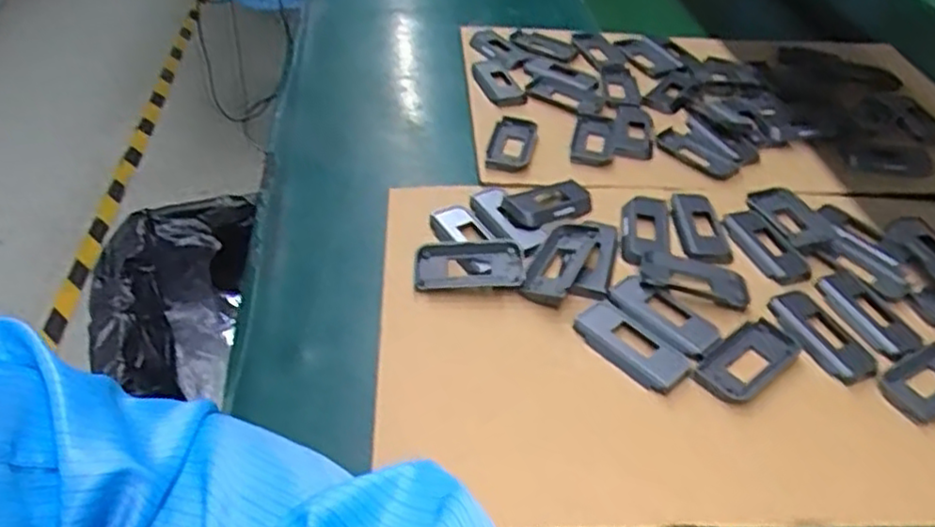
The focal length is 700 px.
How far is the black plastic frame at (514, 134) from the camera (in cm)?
59.4
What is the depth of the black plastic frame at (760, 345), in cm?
43.5
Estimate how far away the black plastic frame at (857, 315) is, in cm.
47.1
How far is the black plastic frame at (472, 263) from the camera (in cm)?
48.2
